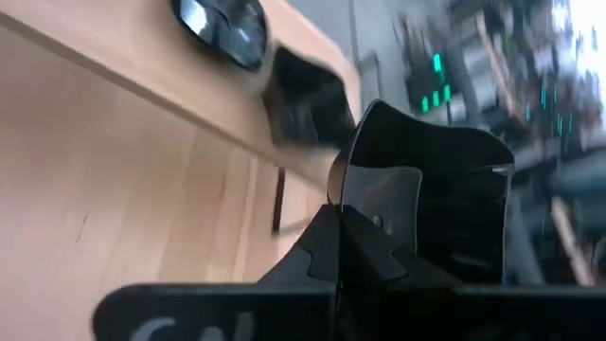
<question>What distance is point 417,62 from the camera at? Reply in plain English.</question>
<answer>Looks like 3.220 m.</answer>
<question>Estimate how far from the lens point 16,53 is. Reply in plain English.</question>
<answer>0.276 m.</answer>
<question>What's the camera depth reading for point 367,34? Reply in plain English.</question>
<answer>Its depth is about 2.968 m.</answer>
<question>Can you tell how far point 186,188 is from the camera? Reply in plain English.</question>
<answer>Depth: 0.344 m.</answer>
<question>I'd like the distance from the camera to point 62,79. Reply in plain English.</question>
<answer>Estimated at 0.294 m.</answer>
